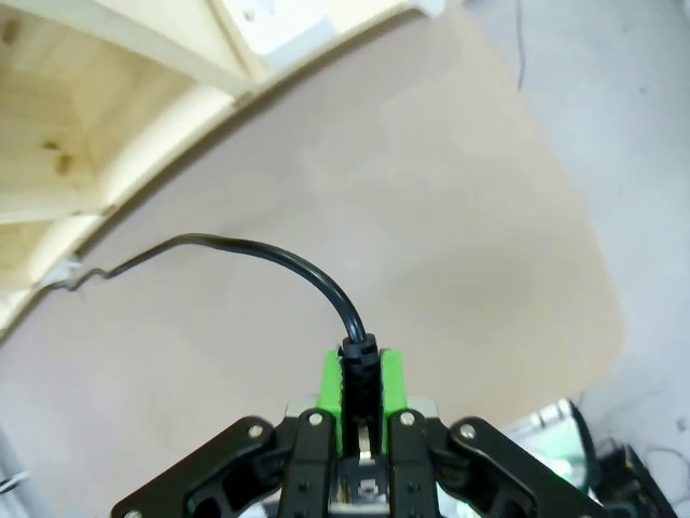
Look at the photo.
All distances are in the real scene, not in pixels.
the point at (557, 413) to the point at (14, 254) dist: 783 millimetres
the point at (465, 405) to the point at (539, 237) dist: 180 millimetres
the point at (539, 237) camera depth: 332 millimetres
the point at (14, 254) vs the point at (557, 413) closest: the point at (14, 254)
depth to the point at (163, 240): 414 millimetres
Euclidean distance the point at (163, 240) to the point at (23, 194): 182 millimetres
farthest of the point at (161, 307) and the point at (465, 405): the point at (161, 307)
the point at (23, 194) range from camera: 248 millimetres
